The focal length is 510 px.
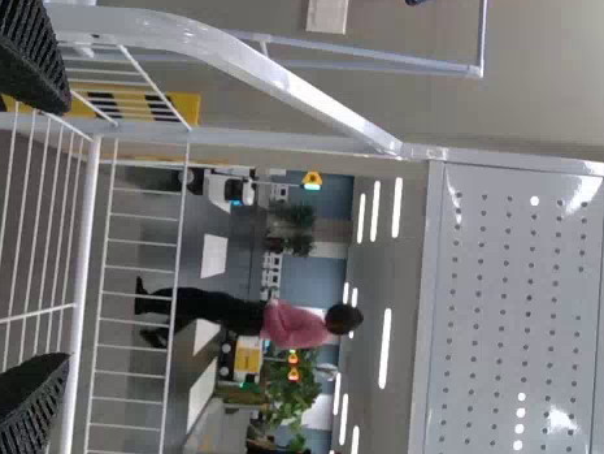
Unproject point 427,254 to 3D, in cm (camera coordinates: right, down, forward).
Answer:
(12.4, 2.7, 51.2)

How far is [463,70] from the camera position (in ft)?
4.382

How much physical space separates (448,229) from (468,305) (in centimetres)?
7.7

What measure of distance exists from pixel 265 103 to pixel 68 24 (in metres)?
1.318

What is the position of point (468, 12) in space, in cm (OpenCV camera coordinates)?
(49.2, -63.8, 154.8)

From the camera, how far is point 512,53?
1.545m

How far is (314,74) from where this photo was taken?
5.064 feet

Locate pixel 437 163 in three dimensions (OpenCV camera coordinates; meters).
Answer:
(0.134, -0.064, 0.519)

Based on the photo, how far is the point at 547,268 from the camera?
51.8cm

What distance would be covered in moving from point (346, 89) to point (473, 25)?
41.9 cm

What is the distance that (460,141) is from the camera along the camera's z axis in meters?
1.583

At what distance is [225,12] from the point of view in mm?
1559

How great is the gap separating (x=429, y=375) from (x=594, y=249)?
206mm

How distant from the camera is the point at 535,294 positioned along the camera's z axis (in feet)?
1.694

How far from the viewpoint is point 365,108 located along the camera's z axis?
1541 mm

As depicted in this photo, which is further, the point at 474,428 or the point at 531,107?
the point at 531,107

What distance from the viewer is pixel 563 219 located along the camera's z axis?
522 millimetres

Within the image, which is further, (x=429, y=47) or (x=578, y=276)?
(x=429, y=47)

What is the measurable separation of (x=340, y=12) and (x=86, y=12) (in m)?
1.417

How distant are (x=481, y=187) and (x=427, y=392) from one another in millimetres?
209

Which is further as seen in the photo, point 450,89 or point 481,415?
point 450,89
